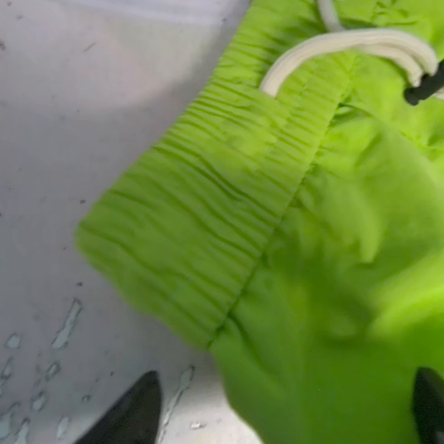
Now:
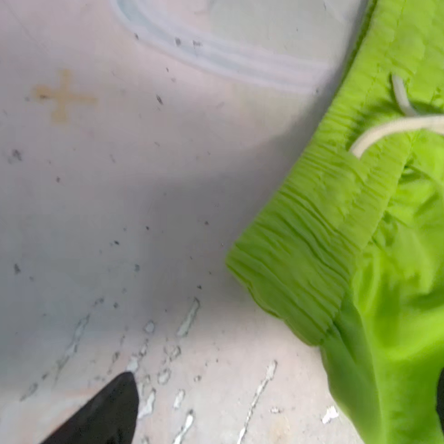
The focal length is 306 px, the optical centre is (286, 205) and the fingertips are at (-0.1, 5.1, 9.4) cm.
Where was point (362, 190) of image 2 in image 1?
[278, 138]
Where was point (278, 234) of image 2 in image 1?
[145, 205]
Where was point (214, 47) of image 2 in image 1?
out of view
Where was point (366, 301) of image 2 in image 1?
[292, 281]
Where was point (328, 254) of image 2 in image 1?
[227, 225]
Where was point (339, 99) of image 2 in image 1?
[245, 23]
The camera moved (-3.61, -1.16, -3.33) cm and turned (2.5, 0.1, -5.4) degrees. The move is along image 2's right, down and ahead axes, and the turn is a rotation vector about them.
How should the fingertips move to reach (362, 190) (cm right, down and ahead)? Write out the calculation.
Same point in image 1: (278, 138)
Lens distortion: small
With the camera's turn undone = (278, 138) rotated by (-2.5, -0.1, 5.4) degrees = (283, 151)
Disparity in x = 283 - 362 = -79 px
Pixels from centre = 283 - 286 = -3 px
Depth = (focal length * move right - pixels from centre * move ahead) / disparity = (306 * (-3.61) - (-3) * (-3.33)) / (-79) = (-1104.66 - 9.99) / (-79) = -1114.65 / (-79) = 14.1 cm
Right of the camera = (x - centre x) * depth / focal length = (362 - 286) * 14.1 / 306 = 3.5 cm
Down from the camera = (y - centre y) * depth / focal length = (190 - 205) * 14.1 / 306 = -0.7 cm
From the fingertips = (right, down, depth) - fingertips = (3.5, -0.7, 14.1) - (-0.1, 5.1, 9.4) = (3.6, -5.8, 4.7) cm
Is that point where the fingertips would close? no
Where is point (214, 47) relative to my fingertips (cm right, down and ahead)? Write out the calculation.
Same point in image 1: out of view, so can't triangulate
Depth by eye ≈ 15.3 cm
Right of the camera ≈ -3.6 cm
Down from the camera ≈ -7.4 cm
From the fingertips = (right, down, depth) - fingertips = (-3.6, -7.4, 15.3) - (-0.1, 5.1, 9.4) = (-3.5, -12.5, 5.9) cm
Is that point where the fingertips would close? no
